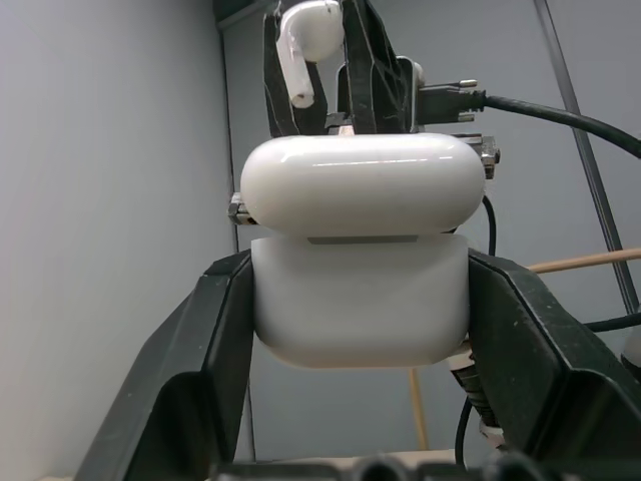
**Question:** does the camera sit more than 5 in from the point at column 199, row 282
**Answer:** no

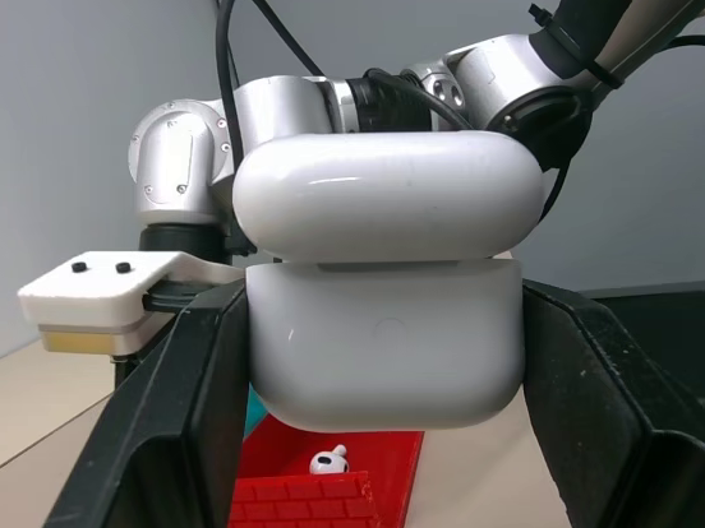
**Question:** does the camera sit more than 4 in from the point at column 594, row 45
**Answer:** yes

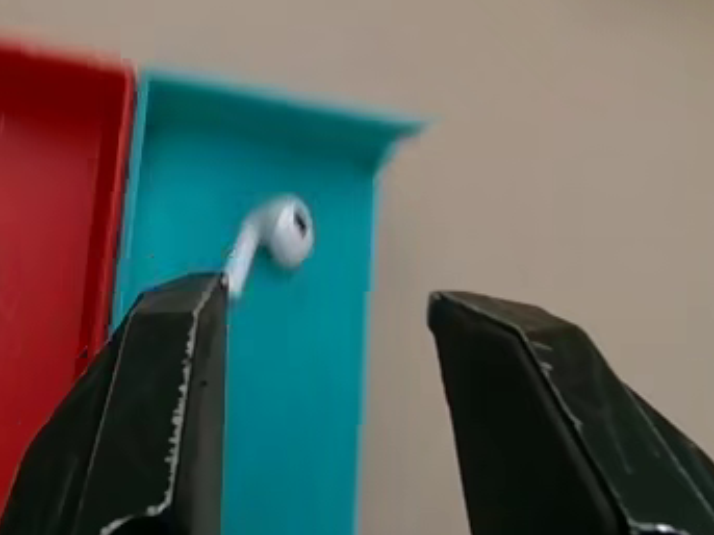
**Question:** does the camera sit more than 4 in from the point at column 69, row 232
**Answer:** yes

